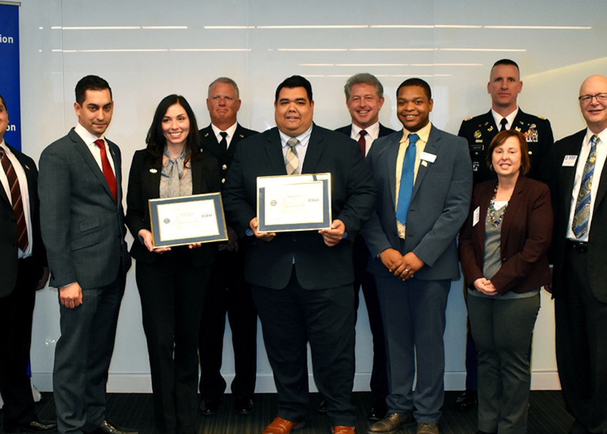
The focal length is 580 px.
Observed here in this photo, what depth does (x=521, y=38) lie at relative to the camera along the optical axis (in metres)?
4.16

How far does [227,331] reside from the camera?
406 centimetres

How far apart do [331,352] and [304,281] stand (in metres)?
0.43

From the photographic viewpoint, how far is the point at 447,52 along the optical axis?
4.11 meters

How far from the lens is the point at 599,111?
9.73 feet

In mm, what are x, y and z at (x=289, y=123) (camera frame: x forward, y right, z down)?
(2969, -71, -474)

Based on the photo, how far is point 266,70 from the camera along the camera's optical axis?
4.04 metres

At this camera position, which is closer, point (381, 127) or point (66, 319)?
point (66, 319)

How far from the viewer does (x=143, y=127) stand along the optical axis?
13.1ft

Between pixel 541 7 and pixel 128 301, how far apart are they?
3.52m

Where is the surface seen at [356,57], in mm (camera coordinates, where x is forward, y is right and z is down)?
(4072, 363, -1104)

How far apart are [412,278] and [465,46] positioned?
1869mm

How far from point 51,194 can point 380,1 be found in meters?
2.60

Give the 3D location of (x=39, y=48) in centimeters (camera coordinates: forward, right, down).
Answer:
(390, -181, -116)

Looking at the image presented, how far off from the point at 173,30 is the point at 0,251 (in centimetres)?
193

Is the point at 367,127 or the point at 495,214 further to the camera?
the point at 367,127

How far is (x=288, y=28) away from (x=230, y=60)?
0.46 metres

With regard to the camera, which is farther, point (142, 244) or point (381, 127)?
point (381, 127)

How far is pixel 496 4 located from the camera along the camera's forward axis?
4137 mm

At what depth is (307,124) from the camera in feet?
9.92

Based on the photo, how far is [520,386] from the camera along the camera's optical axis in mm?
3001
